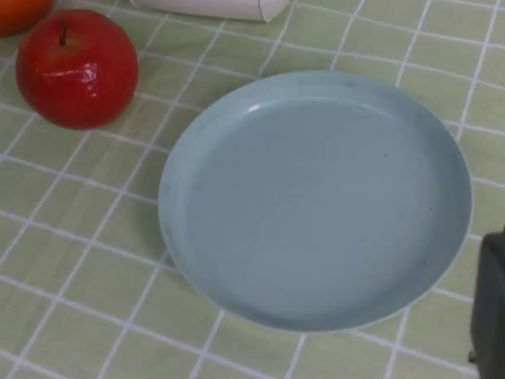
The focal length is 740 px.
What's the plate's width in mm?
187
